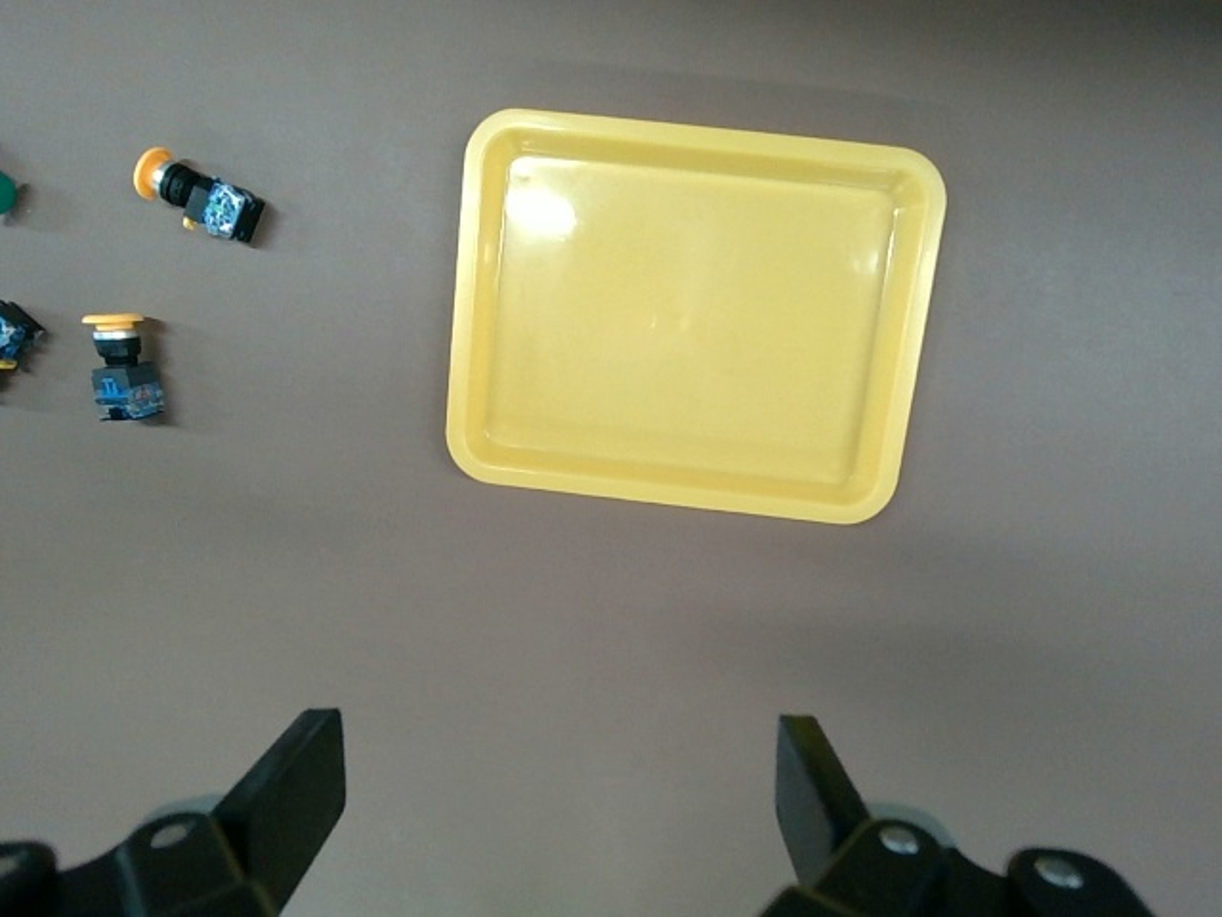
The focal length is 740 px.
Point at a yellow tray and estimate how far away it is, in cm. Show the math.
Location: (690, 304)
Opposite edges: (457, 291), (920, 341)
Size in pixels = sqrt((920 - 457)^2 + (341 - 291)^2) = 466 px
Actual size ≈ 33.2 cm
Distance = focal length * actual size / size in pixels = 740 * 33.2 / 466 = 52.7 cm
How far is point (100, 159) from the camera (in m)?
0.554
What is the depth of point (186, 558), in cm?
60.9
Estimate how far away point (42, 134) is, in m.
0.552
